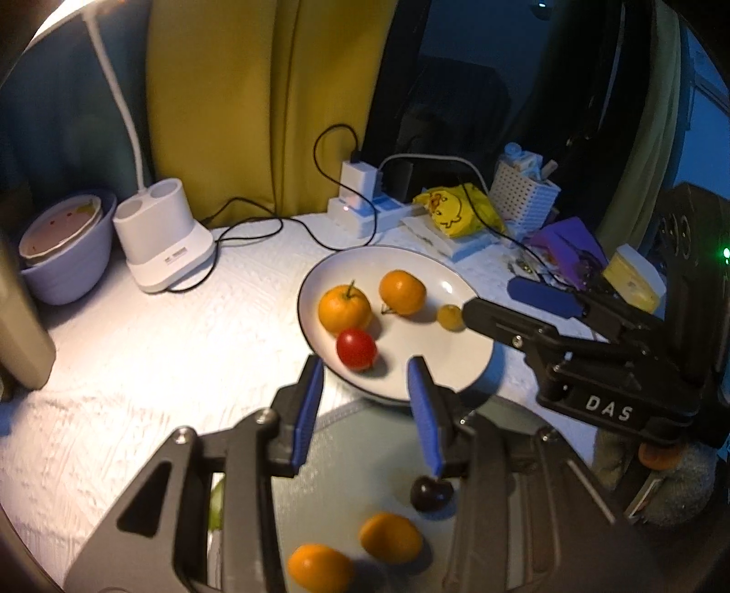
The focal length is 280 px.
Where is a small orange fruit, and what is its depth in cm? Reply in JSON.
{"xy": [343, 307], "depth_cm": 21.4}
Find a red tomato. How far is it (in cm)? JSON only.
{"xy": [356, 346], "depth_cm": 19.8}
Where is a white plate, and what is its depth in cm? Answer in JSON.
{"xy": [457, 357], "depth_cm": 23.9}
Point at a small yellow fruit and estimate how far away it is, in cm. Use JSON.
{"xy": [388, 530], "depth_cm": 11.1}
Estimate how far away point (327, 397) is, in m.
0.200
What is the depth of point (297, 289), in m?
0.275
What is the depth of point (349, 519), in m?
0.134
